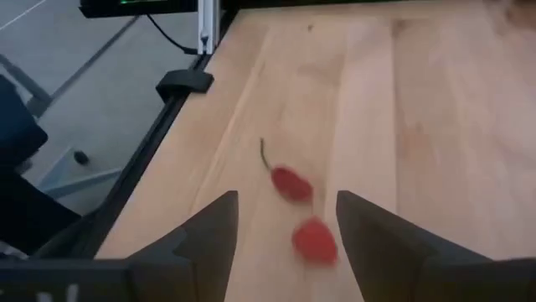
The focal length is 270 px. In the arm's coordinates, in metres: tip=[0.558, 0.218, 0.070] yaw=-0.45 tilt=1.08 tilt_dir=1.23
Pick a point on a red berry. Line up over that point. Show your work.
Red berry: pixel (314, 240)
Spot straight below the gripper: (307, 258)
Gap right in the picture ~ 0.005 m
Gap up in the picture ~ 0.008 m
Picture right, in the arm's axes = (cos(yaw), sin(yaw)) = (cos(-0.45), sin(-0.45)) = (0.900, -0.435)
Picture up, in the arm's axes = (-sin(yaw), cos(yaw)) = (0.435, 0.900)
Move = gap right * picture right + gap up * picture up = 0.005 * (0.900, -0.435) + 0.008 * (0.435, 0.900) = (0.008, 0.005) m
New position = tip + move = (0.558, 0.218) + (0.008, 0.005) = (0.566, 0.223) m
Length of the move = sqrt(0.008**2 + 0.005**2) = 0.009 m
Lined up before moving (within 0.02 m)? 0.009 < 0.02, so yes
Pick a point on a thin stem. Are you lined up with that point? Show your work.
Thin stem: pixel (262, 153)
Spot straight below the gripper: (307, 258)
Gap right in the picture ~ -0.028 m
Gap up in the picture ~ 0.085 m
Picture right, in the arm's axes = (cos(yaw), sin(yaw)) = (cos(-0.45), sin(-0.45)) = (0.900, -0.435)
Picture up, in the arm's axes = (-sin(yaw), cos(yaw)) = (0.435, 0.900)
Move = gap right * picture right + gap up * picture up = -0.028 * (0.900, -0.435) + 0.085 * (0.435, 0.900) = (0.012, 0.089) m
New position = tip + move = (0.558, 0.218) + (0.012, 0.089) = (0.570, 0.307) m
Length of the move = sqrt(0.012**2 + 0.089**2) = 0.090 m
Lined up (within 0.02 m)? 0.090 >= 0.02, so no
